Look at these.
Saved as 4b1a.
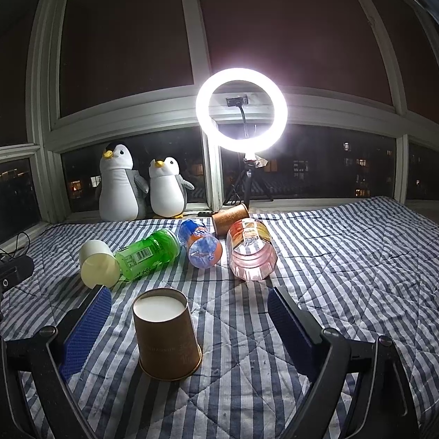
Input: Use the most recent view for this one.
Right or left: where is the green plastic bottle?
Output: left
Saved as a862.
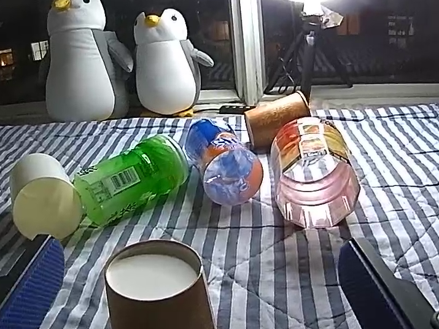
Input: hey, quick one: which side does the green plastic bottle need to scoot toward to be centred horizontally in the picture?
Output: right
